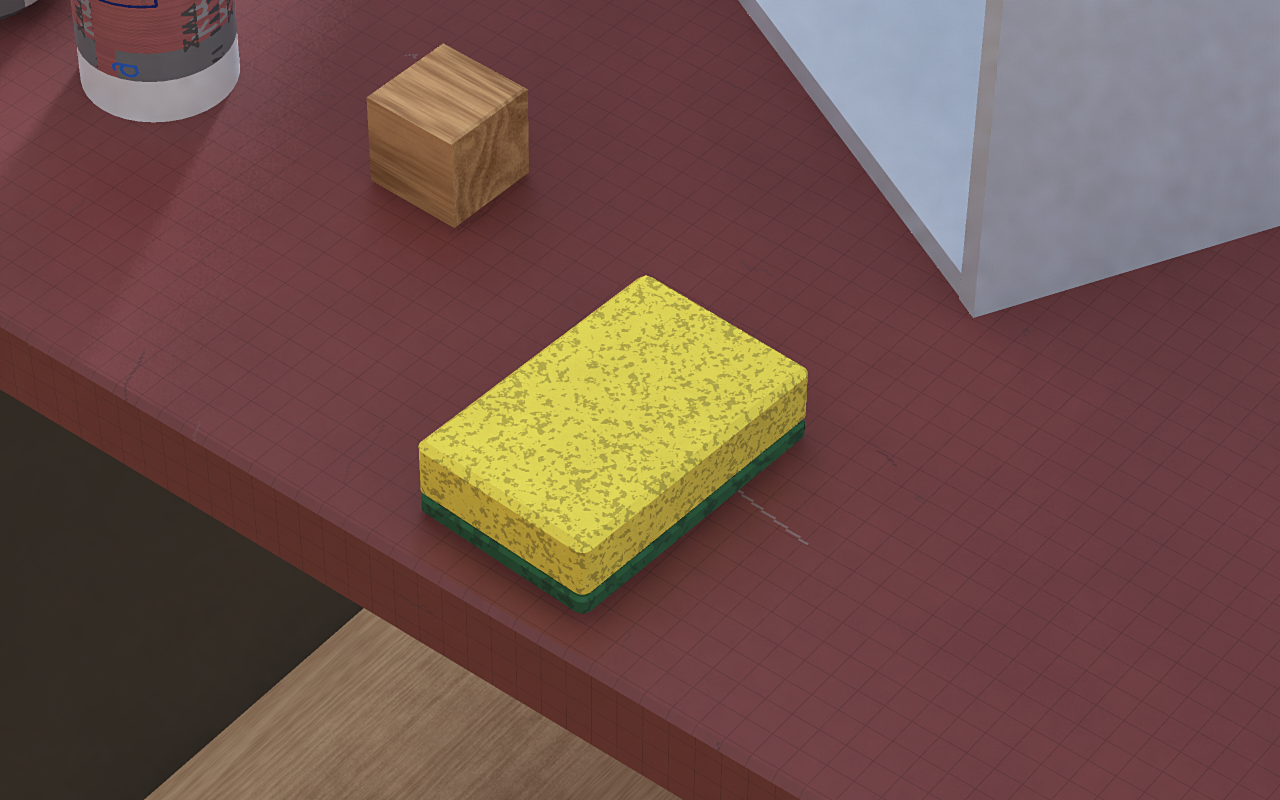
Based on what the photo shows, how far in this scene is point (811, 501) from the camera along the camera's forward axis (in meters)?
0.967

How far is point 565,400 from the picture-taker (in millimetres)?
957

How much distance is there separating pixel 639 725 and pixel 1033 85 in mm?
198

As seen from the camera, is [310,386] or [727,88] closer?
[310,386]

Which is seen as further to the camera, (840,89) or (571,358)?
(840,89)

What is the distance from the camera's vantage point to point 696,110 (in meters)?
1.082

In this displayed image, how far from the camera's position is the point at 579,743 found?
214.5cm

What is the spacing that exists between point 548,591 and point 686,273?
12.9 centimetres

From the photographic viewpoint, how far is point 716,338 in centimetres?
97.5

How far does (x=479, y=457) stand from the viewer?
3.090 ft

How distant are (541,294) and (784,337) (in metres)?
0.069

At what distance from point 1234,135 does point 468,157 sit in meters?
0.211

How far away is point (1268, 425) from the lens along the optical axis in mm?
989

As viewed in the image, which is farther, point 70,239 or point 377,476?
point 70,239

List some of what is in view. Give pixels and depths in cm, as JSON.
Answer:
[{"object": "sponge", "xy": [612, 442], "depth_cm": 94.6}]

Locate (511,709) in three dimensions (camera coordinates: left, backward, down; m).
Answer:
(0.075, -2.163, 0.180)

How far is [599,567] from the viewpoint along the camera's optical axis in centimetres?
92.9

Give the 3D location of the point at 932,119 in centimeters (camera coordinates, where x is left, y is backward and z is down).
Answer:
(-8.4, -106.7, -8.1)
